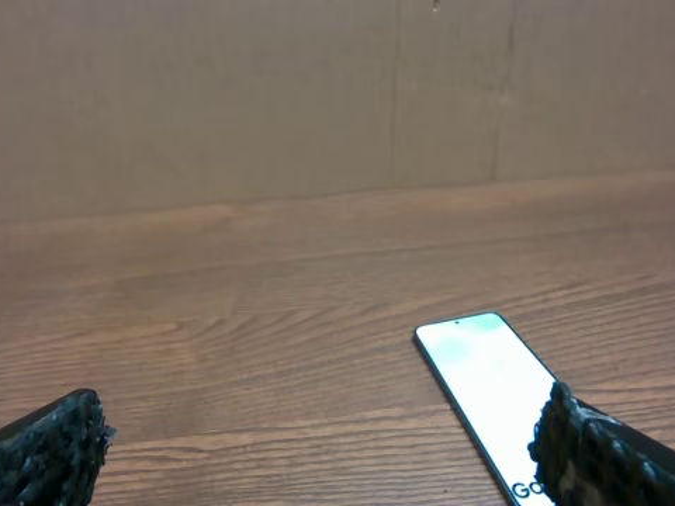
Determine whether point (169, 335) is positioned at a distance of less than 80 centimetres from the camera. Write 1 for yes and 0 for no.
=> 1
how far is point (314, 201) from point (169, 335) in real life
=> 28.3 centimetres.
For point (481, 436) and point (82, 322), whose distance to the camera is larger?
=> Point (82, 322).
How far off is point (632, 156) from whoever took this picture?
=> 66.0 centimetres.
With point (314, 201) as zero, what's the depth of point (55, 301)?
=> -17.9 centimetres.
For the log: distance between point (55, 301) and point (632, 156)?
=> 75.2 centimetres.
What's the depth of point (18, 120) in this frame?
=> 51.9 centimetres.
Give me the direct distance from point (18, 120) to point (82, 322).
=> 29.0 centimetres.
